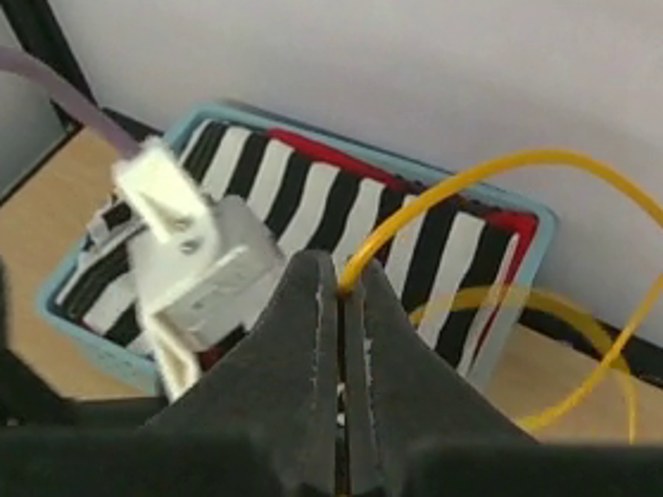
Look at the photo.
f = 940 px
| distance camera to the spot at pixel [307, 315] | 4 in. |
| estimated depth of the spot at pixel [79, 179] | 32 in. |
| camera range to the spot at pixel [474, 29] | 20 in. |
| farther object (the spot at pixel [134, 34] | the spot at pixel [478, 127]) | The spot at pixel [134, 34]. |
